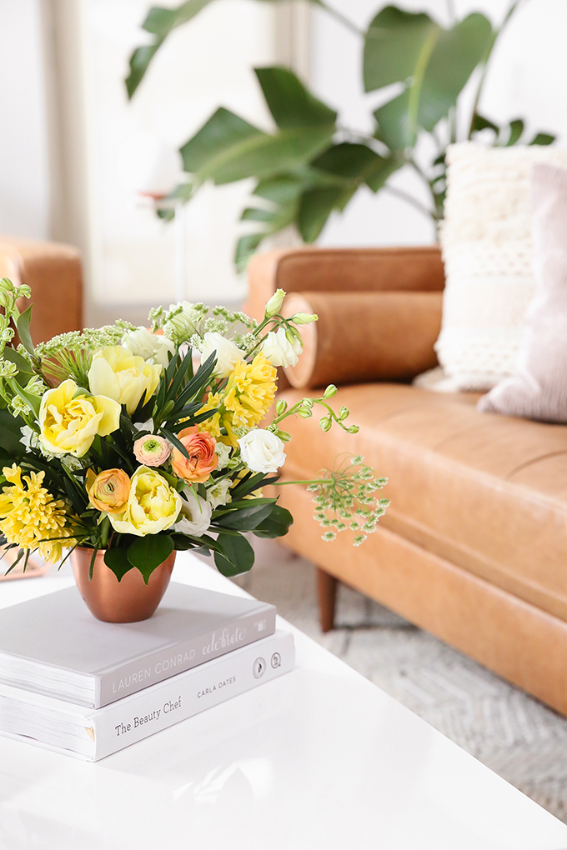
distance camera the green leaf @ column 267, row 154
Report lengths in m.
Around 3.42 metres.

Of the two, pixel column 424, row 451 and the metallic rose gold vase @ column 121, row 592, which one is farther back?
Pixel column 424, row 451.

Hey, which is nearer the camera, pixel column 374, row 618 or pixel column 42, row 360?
Pixel column 42, row 360.

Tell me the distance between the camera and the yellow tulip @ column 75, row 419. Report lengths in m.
Around 1.46 metres.

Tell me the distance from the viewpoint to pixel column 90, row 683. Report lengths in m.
Around 1.54 metres.

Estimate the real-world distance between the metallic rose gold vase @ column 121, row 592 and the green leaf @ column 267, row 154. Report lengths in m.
Around 2.06 metres.

